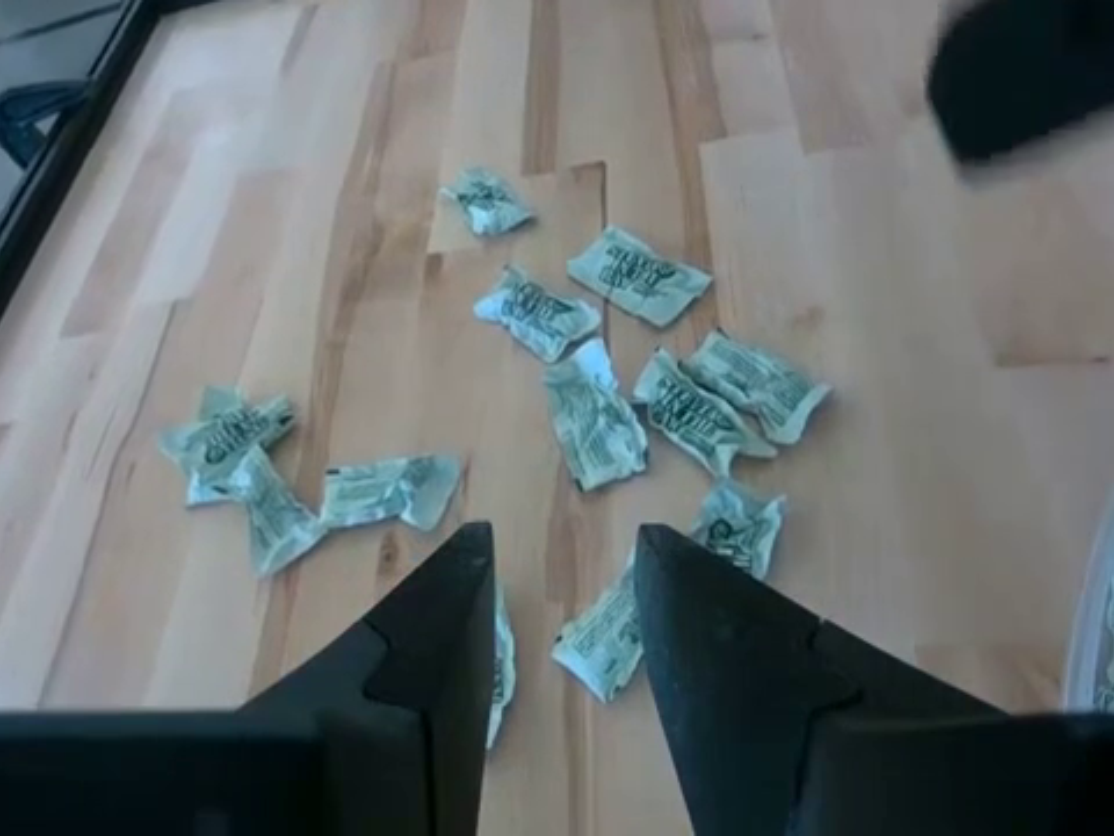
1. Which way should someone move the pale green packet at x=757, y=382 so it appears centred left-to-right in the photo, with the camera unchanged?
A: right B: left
B
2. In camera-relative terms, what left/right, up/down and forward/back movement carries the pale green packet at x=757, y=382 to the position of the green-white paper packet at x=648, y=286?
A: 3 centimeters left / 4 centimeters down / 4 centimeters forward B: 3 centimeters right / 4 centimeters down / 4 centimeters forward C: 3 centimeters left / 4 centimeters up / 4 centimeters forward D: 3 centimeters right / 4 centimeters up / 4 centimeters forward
C
